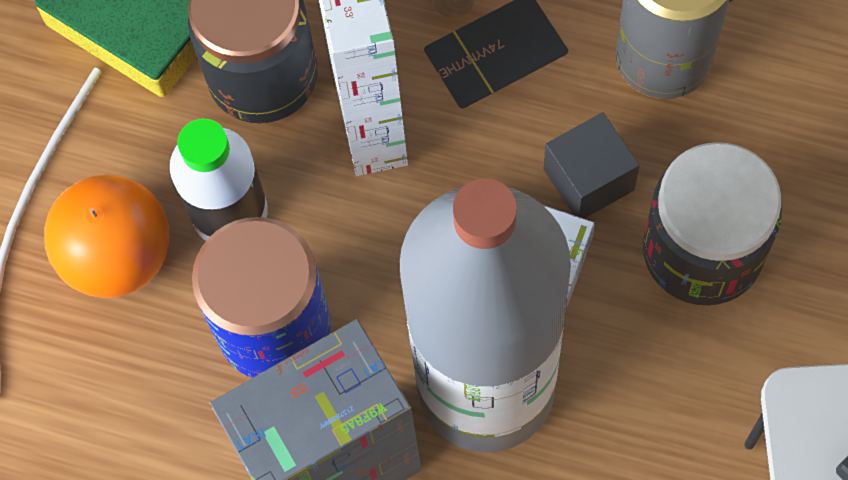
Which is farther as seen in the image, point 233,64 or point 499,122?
point 499,122

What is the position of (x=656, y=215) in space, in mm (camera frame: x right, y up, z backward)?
(142, 15, -1063)

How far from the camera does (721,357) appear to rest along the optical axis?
1111mm

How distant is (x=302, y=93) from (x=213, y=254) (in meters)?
0.17

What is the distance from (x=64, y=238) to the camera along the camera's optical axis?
42.66 inches

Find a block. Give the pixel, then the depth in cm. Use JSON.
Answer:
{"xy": [590, 166], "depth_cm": 111.3}

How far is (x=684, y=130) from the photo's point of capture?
116.7 cm

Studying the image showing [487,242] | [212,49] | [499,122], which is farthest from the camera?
[499,122]

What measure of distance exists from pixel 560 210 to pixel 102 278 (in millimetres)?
302

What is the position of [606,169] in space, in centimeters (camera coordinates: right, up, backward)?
(11.7, 4.5, -111.1)

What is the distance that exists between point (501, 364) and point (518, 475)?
19.6cm

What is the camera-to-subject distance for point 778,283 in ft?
3.70

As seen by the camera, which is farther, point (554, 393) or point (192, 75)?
point (192, 75)

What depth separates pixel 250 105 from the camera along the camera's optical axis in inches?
45.15

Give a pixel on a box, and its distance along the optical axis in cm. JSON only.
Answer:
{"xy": [323, 415], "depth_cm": 94.7}

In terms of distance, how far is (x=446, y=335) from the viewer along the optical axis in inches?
34.61

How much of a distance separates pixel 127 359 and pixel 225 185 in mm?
143

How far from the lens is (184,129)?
1053 millimetres

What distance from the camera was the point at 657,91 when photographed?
116.1 centimetres
